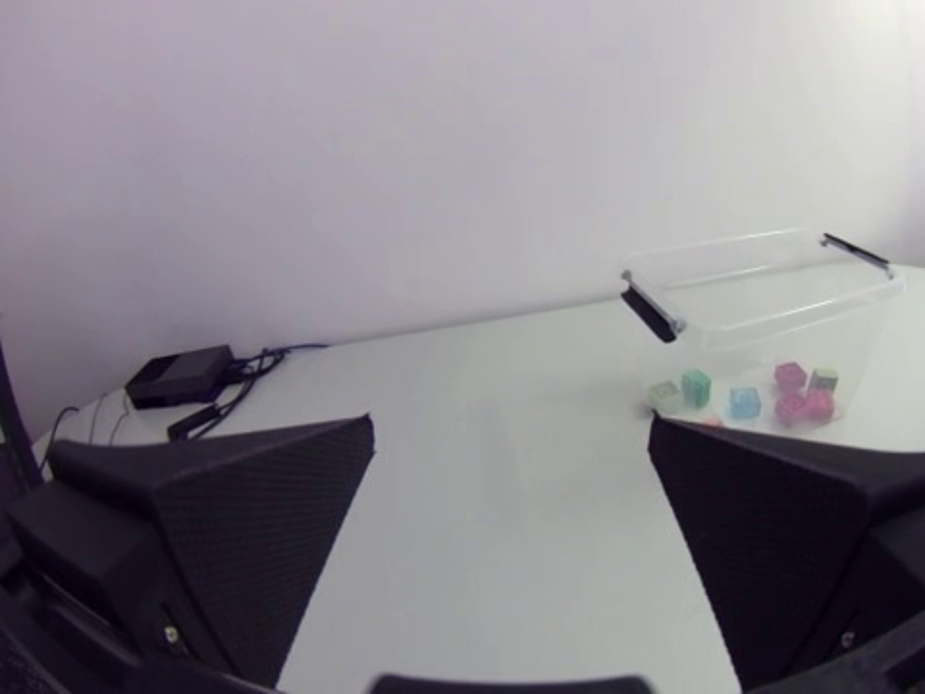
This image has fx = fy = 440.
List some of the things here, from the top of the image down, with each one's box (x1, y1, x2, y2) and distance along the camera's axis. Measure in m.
clear plastic container: [622, 229, 906, 436], 0.290 m
black power adapter box: [125, 345, 233, 409], 0.611 m
red cube: [775, 362, 807, 393], 0.336 m
green cube: [682, 370, 711, 409], 0.327 m
light blue cube: [730, 387, 761, 420], 0.342 m
red cube: [806, 387, 834, 422], 0.372 m
red cube: [775, 391, 809, 426], 0.364 m

